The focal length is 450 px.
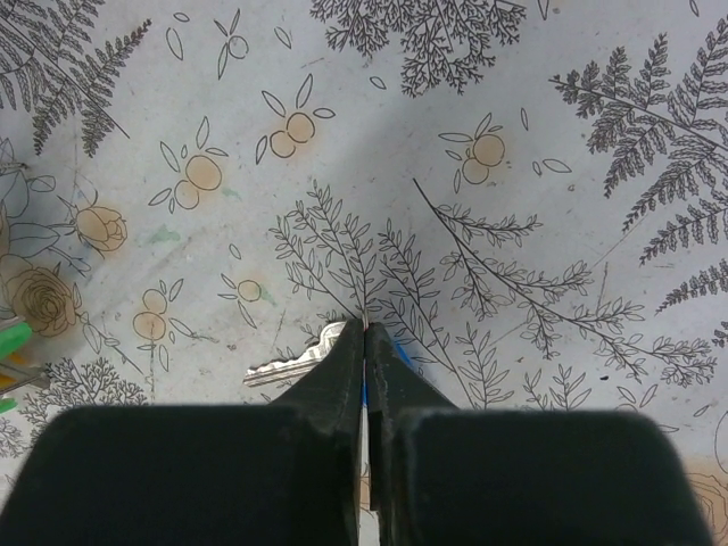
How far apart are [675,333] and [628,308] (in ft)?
0.06

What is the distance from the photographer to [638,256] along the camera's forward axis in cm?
14.3

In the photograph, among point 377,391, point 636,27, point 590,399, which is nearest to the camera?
point 377,391

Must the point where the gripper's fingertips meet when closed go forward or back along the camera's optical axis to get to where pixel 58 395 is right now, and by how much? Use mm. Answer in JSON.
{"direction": "forward", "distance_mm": 24}

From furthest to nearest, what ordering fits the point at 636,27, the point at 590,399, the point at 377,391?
the point at 590,399 → the point at 636,27 → the point at 377,391

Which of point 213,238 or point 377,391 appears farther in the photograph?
point 213,238

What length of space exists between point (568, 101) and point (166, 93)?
0.418ft

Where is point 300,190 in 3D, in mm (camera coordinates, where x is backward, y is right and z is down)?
(-148, -22, -29)

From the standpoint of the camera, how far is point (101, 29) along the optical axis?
14.2cm

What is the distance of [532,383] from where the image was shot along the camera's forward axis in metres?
0.16

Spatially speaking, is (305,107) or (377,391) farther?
(305,107)

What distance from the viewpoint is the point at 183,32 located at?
140mm

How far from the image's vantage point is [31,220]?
0.16 meters

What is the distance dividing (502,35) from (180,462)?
14.3 centimetres

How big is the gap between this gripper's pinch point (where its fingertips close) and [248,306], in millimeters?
44

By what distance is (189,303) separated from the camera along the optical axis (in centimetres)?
16.0

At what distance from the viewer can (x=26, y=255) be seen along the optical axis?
16.2 centimetres

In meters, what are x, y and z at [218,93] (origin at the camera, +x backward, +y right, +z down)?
(-0.143, -0.048, -0.060)

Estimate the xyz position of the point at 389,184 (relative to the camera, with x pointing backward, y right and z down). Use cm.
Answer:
(-14.5, 0.7, -3.0)

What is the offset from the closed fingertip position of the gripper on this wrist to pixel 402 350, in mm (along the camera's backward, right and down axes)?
(-8, 13, 7)

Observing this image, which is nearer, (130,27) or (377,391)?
(377,391)

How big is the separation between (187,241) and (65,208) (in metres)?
0.05

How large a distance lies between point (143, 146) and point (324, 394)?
0.11 metres

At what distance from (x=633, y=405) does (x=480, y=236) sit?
0.08 meters

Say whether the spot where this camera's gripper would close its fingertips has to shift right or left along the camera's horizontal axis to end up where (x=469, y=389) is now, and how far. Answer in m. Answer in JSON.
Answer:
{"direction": "right", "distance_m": 0.037}

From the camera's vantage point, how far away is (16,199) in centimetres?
15.7

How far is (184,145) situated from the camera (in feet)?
0.48
